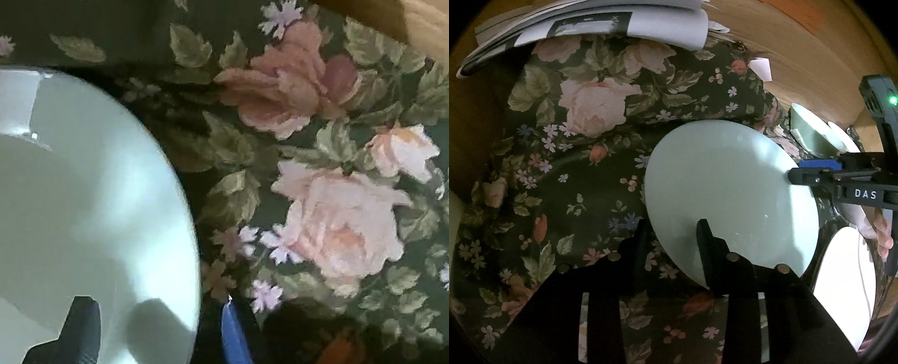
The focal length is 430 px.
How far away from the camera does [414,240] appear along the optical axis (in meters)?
0.16

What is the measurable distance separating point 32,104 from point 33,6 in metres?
0.05

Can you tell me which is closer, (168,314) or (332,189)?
(168,314)

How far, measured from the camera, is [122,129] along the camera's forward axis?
0.15m

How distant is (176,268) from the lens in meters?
0.13

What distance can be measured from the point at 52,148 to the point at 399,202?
0.467 ft

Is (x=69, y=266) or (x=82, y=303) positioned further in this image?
(x=69, y=266)

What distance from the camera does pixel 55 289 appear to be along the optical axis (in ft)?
0.45

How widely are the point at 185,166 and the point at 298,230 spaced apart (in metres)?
0.05

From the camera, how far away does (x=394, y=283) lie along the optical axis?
148mm

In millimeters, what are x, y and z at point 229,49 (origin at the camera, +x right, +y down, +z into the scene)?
(3, -44, 138)

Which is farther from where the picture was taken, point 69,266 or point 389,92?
point 389,92

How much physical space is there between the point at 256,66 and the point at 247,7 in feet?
0.07

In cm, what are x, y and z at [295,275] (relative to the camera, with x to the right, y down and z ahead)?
(2.5, 3.2, 14.6)

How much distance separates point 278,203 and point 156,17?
0.08 metres

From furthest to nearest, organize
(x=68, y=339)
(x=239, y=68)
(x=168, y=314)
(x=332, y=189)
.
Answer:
(x=332, y=189) → (x=239, y=68) → (x=168, y=314) → (x=68, y=339)

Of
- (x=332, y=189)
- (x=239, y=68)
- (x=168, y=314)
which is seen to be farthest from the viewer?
(x=332, y=189)

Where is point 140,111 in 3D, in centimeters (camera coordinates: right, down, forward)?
(-3.4, -2.9, 17.4)

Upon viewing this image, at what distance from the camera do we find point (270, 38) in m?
0.14

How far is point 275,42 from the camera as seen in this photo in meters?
0.14

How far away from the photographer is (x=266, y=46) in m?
0.14

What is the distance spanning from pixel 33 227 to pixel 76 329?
6.7cm

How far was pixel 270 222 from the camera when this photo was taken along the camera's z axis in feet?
0.51
